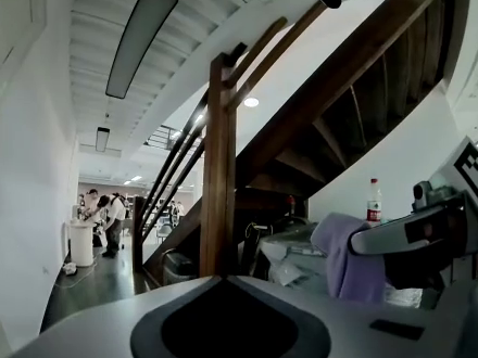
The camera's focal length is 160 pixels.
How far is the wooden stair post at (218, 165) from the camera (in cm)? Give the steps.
True size ≈ 19.0 cm
Edge pixels: (204, 165), (235, 165)
Apparent size = 235 − 204 = 31 px
Depth = focal length × true size ÷ apparent size = 160 × 19.0 ÷ 31 = 98.1 cm
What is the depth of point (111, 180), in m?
5.086
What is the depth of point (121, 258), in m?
2.927
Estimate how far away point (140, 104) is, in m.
1.993
